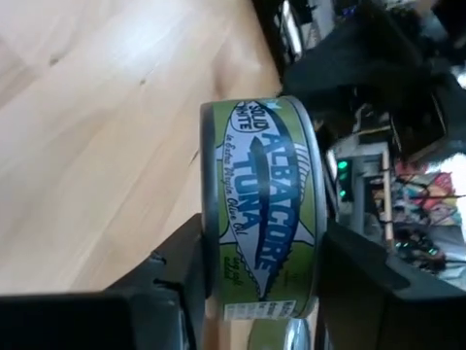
The span of the green-labelled tuna tin from edge to edge is 3.4 cm.
Along its longest axis, the green-labelled tuna tin measures 6.7 cm.
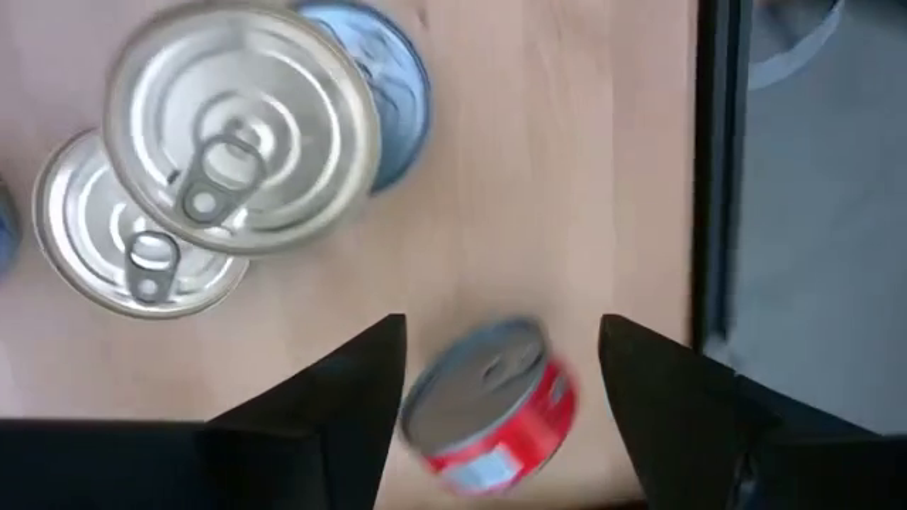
The span of the small red-sided tin from edge to edge is 7.1 cm.
